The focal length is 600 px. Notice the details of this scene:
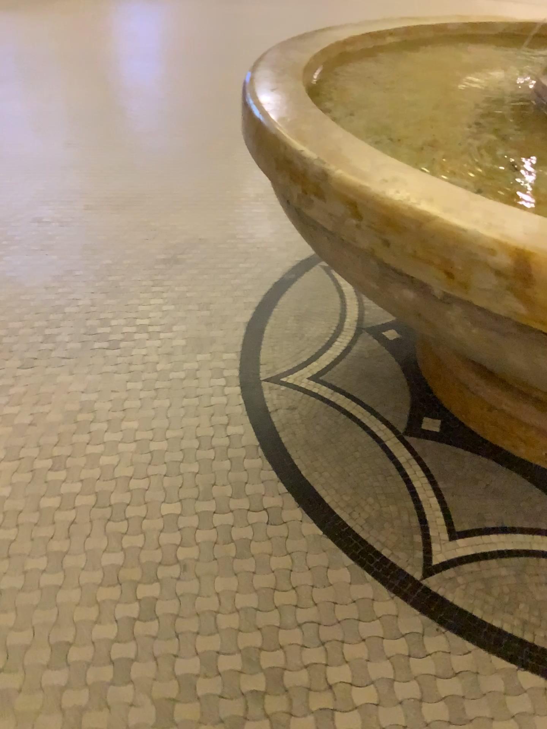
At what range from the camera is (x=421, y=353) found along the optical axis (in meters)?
1.81

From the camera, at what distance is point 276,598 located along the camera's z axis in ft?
4.02

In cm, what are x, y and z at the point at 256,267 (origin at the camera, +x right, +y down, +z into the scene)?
(-6, -33, 225)

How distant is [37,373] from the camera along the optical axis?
1739 mm

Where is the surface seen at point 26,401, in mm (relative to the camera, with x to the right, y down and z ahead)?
(-675, 123, 1647)

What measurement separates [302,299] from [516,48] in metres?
1.10

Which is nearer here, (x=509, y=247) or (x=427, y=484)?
(x=509, y=247)

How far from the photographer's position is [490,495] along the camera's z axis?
1.45 meters

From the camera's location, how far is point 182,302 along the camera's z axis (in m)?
2.06

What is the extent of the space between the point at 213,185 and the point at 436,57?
1221mm

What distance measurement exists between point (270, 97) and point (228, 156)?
1.99 m

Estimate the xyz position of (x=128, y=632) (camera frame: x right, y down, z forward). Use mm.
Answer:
(-277, 530, 1158)

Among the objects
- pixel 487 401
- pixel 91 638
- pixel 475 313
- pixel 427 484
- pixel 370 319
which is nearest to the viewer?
pixel 475 313

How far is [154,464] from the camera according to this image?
1486 millimetres

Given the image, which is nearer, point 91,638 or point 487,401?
point 91,638

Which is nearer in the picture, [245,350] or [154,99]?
[245,350]

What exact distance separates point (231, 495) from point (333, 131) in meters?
0.84

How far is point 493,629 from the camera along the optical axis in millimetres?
1188

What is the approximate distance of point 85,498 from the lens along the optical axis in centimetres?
140

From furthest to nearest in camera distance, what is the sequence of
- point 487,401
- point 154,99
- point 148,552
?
point 154,99
point 487,401
point 148,552

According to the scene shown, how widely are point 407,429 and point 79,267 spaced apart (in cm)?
133

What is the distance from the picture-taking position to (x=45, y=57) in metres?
4.45

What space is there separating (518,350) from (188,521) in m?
0.83
